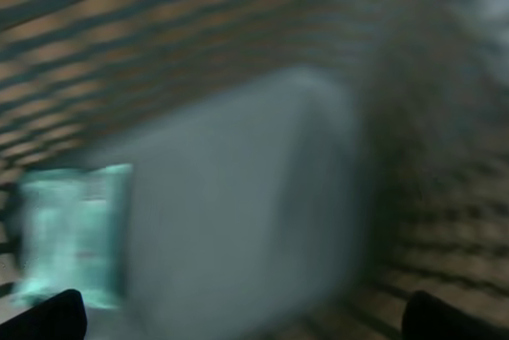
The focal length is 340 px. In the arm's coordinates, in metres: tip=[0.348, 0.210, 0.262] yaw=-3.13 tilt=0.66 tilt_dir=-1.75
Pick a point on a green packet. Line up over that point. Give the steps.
Green packet: at (73, 198)
Going straight down, the gripper lands at: (205, 271)
Gap right in the image ≈ -0.120 m
Gap up in the image ≈ 0.063 m
Image right, in the arm's axes = (cos(yaw), sin(yaw)) = (cos(-3.13), sin(-3.13)) = (-1.000, -0.012)
Image up, in the arm's axes = (-sin(yaw), cos(yaw)) = (0.012, -1.000)
Move = gap right * image right + gap up * image up = -0.120 * (-1.000, -0.012) + 0.063 * (0.012, -1.000) = (0.121, -0.062) m
Goal = tip + move = (0.348, 0.210) + (0.121, -0.062) = (0.469, 0.148) m
Length of the move = sqrt(0.121^2 + (-0.062)^2) = 0.136 m
Lined up to begin with (within 0.02 m)? 0.136 >= 0.02, so no
